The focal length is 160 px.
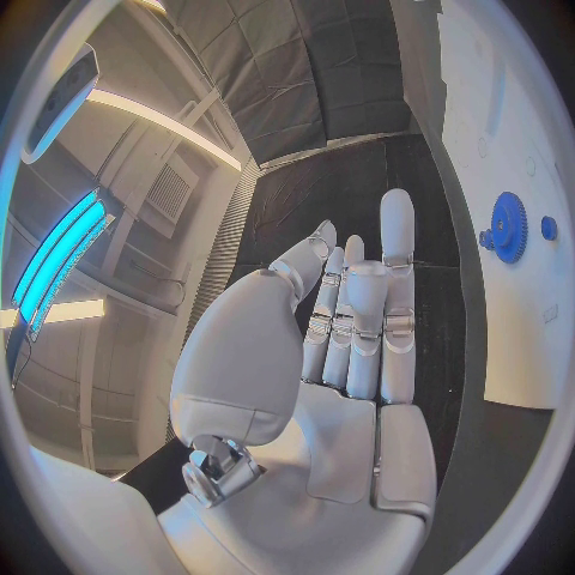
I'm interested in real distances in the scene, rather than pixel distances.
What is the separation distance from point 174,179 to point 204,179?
44.1 centimetres

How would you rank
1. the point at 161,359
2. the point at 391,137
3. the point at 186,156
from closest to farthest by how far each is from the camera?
1. the point at 391,137
2. the point at 161,359
3. the point at 186,156

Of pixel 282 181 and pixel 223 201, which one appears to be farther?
pixel 223 201

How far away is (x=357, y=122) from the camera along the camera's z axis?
0.878 meters

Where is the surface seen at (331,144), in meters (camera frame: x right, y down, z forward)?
(0.329, -0.930, 1.081)

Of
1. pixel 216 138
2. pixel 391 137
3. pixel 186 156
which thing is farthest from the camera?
pixel 216 138

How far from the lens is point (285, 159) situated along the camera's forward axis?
4.249ft

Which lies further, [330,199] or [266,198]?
[266,198]

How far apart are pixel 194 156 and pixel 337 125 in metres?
1.788

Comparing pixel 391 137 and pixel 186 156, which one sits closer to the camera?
pixel 391 137

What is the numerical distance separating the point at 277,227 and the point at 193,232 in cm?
113.6

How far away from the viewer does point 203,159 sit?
1.751 m

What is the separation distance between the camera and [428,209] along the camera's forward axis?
61.3 cm

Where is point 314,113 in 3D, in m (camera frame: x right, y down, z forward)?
(0.173, -0.999, 0.886)

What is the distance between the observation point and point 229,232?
130.5 centimetres

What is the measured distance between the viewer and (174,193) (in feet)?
4.732

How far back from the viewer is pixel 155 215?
131.3 cm

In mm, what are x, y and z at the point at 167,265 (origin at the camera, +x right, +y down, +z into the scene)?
(-1367, -213, 1496)

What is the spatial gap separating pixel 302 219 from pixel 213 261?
808mm

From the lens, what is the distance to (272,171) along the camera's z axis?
1323 millimetres

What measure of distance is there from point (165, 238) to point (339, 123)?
1915 mm

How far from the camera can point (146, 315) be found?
127.3 centimetres

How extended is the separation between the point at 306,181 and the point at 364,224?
20.98 inches
